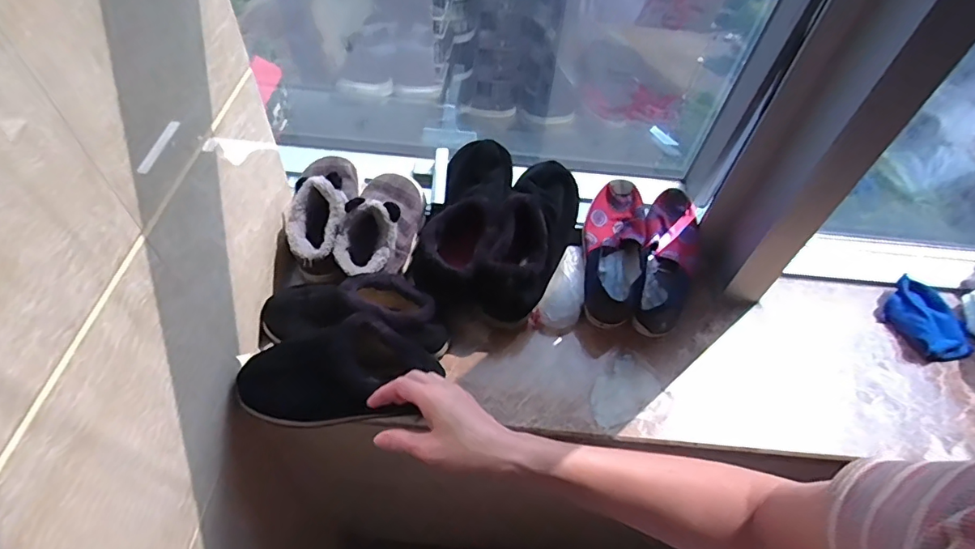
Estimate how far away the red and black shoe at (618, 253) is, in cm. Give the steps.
Edges: (614, 179), (613, 326)
True size parallel to the image plane ≈ 21.5 cm
Apparent size = √((614 - 613)² + (326 - 179)²) = 147 px
Focal length ≈ 520 px
Distance from the camera = focal length · true size / apparent size = 520 · 21.5 / 147 = 76.1 cm
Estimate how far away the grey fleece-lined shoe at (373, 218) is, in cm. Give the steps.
Edges: (390, 173), (390, 273)
True size parallel to the image plane ≈ 14.2 cm
Apparent size = 273 - 173 = 100 px
Distance from the camera = focal length · true size / apparent size = 520 · 14.2 / 100 = 73.8 cm
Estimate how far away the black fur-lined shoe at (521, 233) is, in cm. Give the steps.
Edges: (564, 166), (487, 319)
True size parallel to the image plane ≈ 23.8 cm
Apparent size = √((564 - 487)² + (319 - 166)²) = 171 px
Distance from the camera = focal length · true size / apparent size = 520 · 23.8 / 171 = 72.4 cm
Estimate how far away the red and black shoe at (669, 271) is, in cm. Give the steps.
Edges: (676, 187), (657, 337)
True size parallel to the image plane ≈ 22.0 cm
Apparent size = √((676 - 657)² + (337 - 187)²) = 151 px
Distance from the camera = focal length · true size / apparent size = 520 · 22.0 / 151 = 75.8 cm
